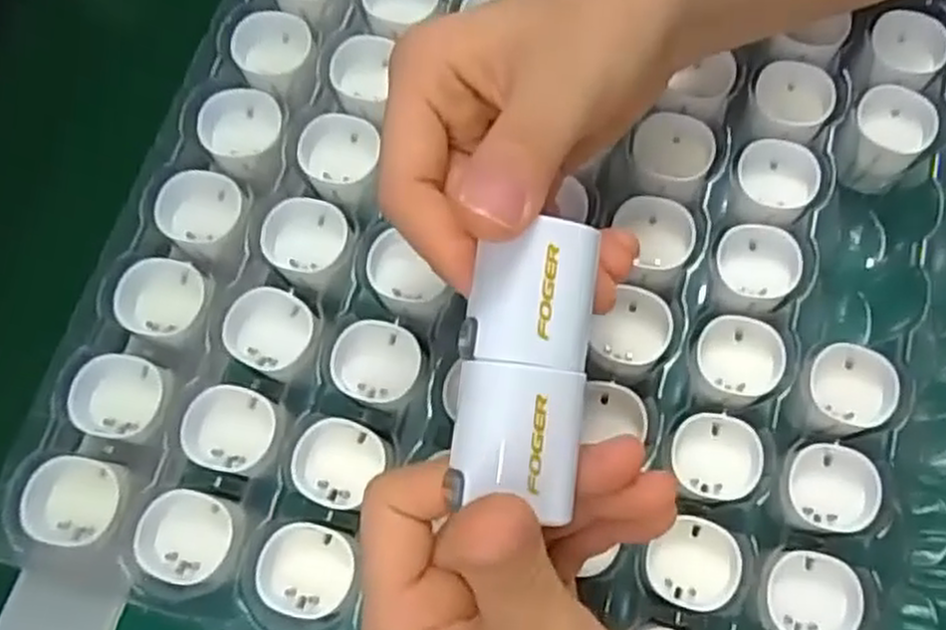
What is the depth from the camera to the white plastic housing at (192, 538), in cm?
26.2
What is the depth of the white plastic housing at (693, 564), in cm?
26.7
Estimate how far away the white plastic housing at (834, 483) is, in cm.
27.3
